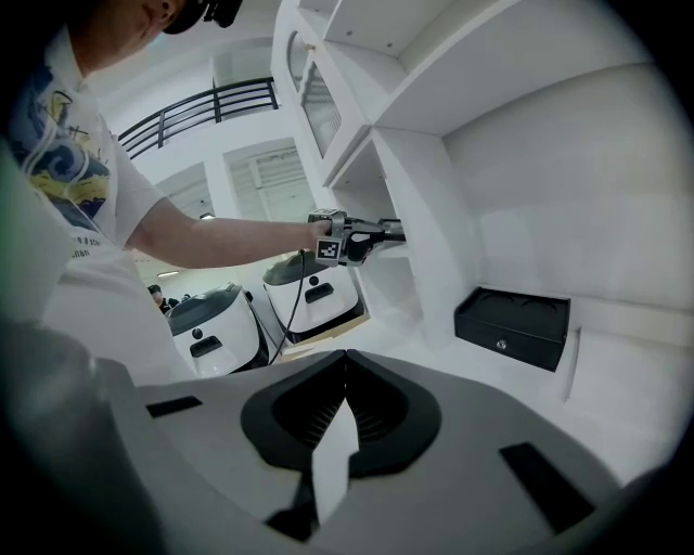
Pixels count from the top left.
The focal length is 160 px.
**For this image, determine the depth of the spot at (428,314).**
around 0.316 m

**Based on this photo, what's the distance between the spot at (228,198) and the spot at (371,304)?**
around 1.654 m

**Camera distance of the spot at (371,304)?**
around 0.569 m

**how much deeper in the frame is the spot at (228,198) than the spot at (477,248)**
around 0.924 m

